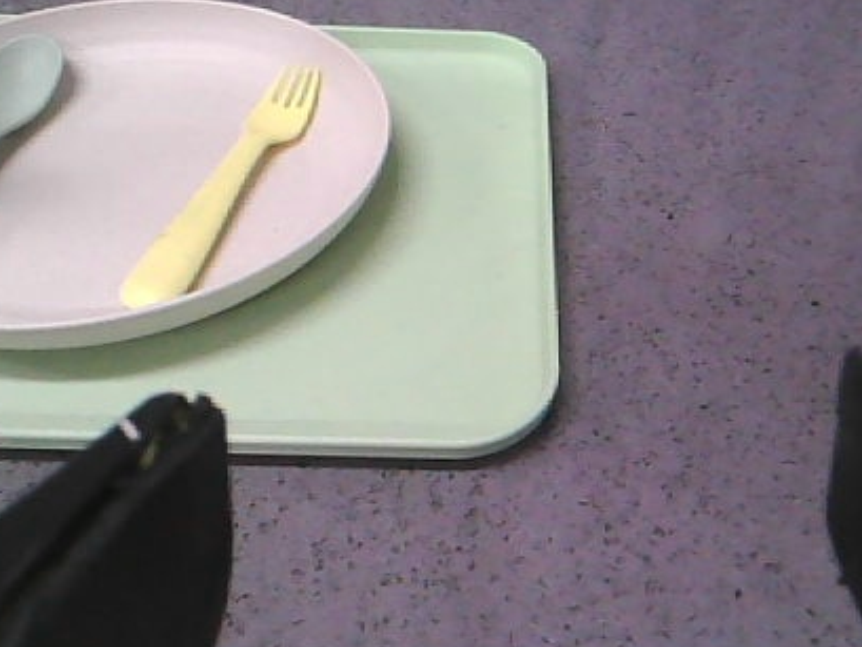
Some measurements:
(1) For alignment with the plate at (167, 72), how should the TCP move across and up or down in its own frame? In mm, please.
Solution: Move the gripper 169 millimetres left and 60 millimetres down.
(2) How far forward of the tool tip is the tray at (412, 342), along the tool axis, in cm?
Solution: 23 centimetres.
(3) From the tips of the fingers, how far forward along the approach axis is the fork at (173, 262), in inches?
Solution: I'd say 10 inches.
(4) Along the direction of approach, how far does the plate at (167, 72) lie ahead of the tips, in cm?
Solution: About 39 centimetres, forward only.
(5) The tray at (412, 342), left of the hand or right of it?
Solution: Pretty sure it's left.
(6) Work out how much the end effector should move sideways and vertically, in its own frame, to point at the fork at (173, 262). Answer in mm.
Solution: The sideways and vertical offset from the gripper's axis to the fork at (173, 262) is 128 millimetres left and 97 millimetres down.
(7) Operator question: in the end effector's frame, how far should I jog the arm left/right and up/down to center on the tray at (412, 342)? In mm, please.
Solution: Aligning the claw with the tray at (412, 342) in the gripper frame takes 36 millimetres left and 114 millimetres down.
